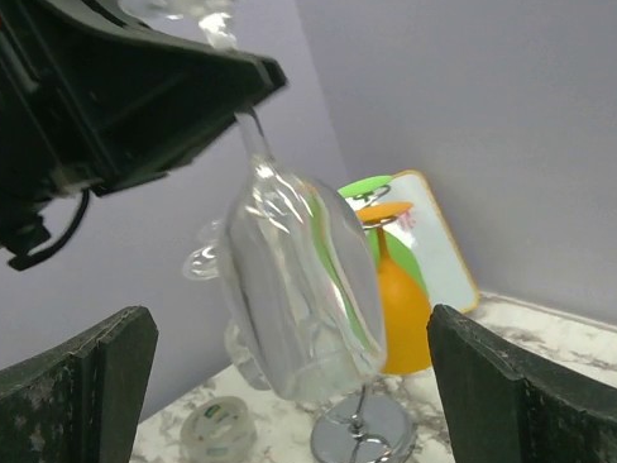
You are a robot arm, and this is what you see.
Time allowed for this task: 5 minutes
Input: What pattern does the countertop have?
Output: The countertop is white with a grey marble-like pattern.
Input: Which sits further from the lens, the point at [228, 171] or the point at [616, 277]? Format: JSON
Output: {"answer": "point at [228, 171]"}
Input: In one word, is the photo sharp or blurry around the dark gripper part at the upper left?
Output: Blurry
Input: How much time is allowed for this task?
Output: The time allowed for this task is 5 minutes.
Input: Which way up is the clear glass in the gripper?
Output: Upside down
